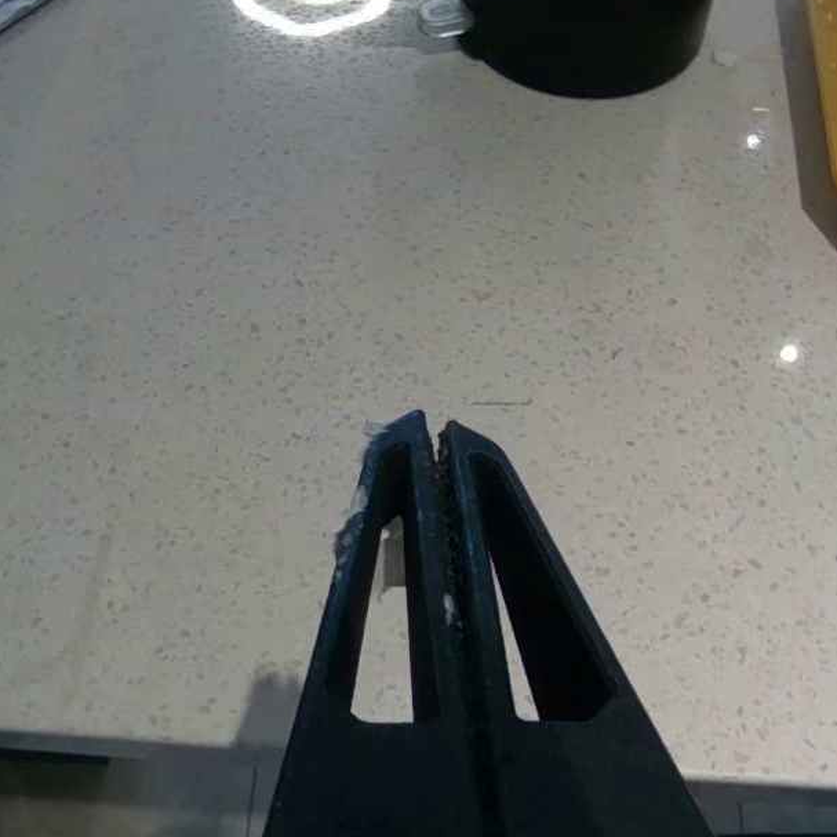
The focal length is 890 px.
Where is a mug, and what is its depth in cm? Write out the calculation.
Location: (592, 37)
Endpoints: (461, 37), (702, 37)
Size in the image = 702 - 461 = 241 px
Real size ≈ 12.9 cm
Depth = focal length * real size / size in the image = 890 * 12.9 / 241 = 47.6 cm
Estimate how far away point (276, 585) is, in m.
0.345
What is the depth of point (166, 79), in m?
0.495
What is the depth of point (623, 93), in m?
0.471
